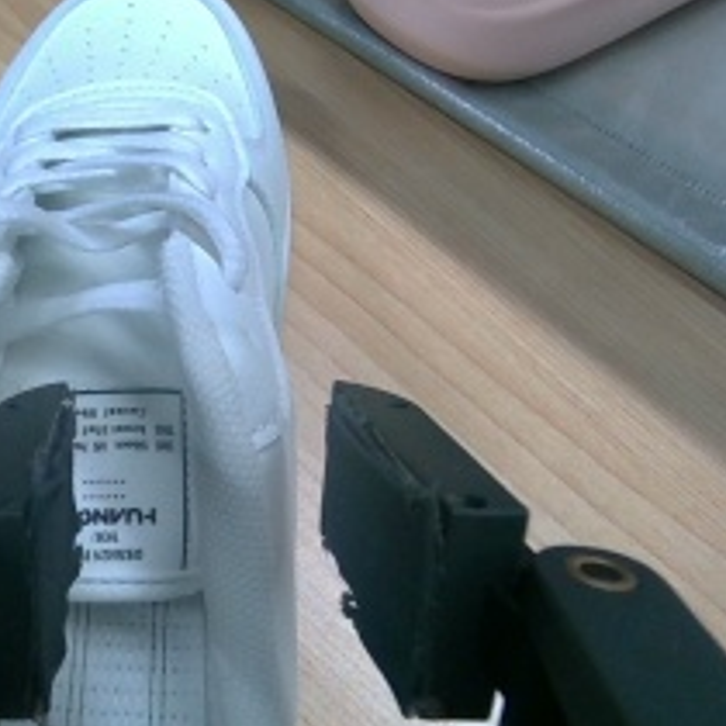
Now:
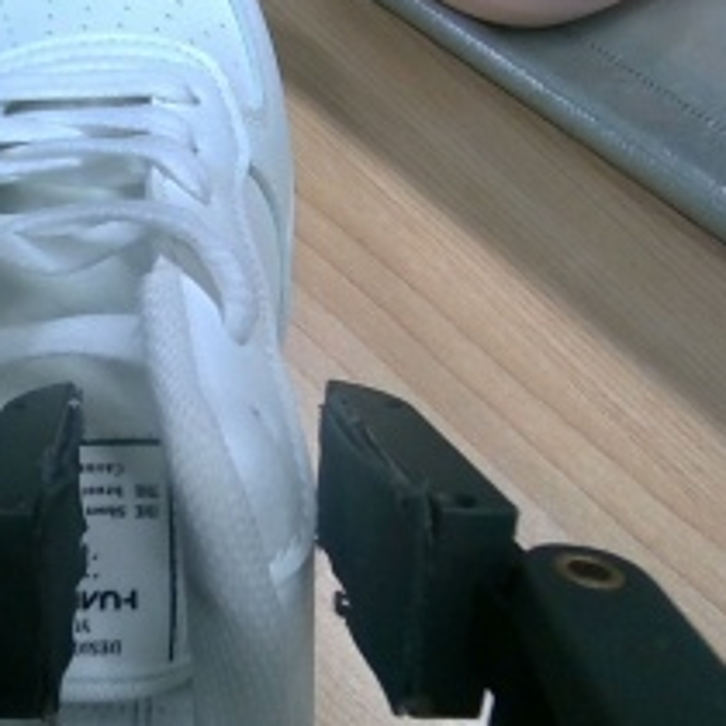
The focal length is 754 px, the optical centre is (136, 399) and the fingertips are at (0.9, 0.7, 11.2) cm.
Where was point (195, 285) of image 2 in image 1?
[201, 250]
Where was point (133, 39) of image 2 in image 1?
[157, 85]
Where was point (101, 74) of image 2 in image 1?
[131, 110]
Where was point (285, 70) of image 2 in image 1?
[284, 115]
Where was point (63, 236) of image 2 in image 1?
[101, 226]
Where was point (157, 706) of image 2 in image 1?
[172, 616]
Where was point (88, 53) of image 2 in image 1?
[120, 95]
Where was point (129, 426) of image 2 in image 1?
[151, 379]
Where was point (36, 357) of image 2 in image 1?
[78, 316]
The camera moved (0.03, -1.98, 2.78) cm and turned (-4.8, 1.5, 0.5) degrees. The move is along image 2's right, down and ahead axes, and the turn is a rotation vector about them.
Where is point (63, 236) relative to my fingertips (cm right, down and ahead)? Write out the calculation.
In image 1: (101, 226)
Lens distortion: small
Without the rotation = (101, 226) rotated by (4.8, -1.5, -0.5) degrees = (78, 158)
Disparity in y = 158 - 236 = -78 px
Pixels from centre = 158 - 399 = -241 px
Depth = (focal length * move down - pixels from centre * move ahead) / disparity = (754 * (-1.98) - (-241) * 2.78) / (-78) = (-1492.92 - (-669.98)) / (-78) = -822.94 / (-78) = 10.6 cm
Right of the camera = (x - centre x) * depth / focal length = (63 - 136) * 10.6 / 754 = -1.0 cm
Down from the camera = (y - centre y) * depth / focal length = (236 - 399) * 10.6 / 754 = -2.3 cm
From the fingertips = (right, down, depth) - fingertips = (-1.0, -2.3, 10.6) - (0.9, 0.7, 11.2) = (-1.9, -3.0, -0.6) cm
If I closed now, would that point be between the fingertips? no
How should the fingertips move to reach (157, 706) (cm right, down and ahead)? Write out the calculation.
In image 1: (172, 616)
Lens distortion: small
Without the rotation = (172, 616) rotated by (4.8, -1.5, -0.5) degrees = (153, 549)
Disparity in y = 549 - 706 = -157 px
Pixels from centre = 549 - 399 = 150 px
Depth = (focal length * move down - pixels from centre * move ahead) / disparity = (754 * (-1.98) - 150 * 2.78) / (-157) = (-1492.92 - 417) / (-157) = -1909.92 / (-157) = 12.2 cm
Right of the camera = (x - centre x) * depth / focal length = (157 - 136) * 12.2 / 754 = 0.3 cm
Down from the camera = (y - centre y) * depth / focal length = (706 - 399) * 12.2 / 754 = 5.0 cm
From the fingertips = (right, down, depth) - fingertips = (0.3, 5.0, 12.2) - (0.9, 0.7, 11.2) = (-0.6, 4.3, 1.0) cm
If I closed now, would that point be between the fingertips? no
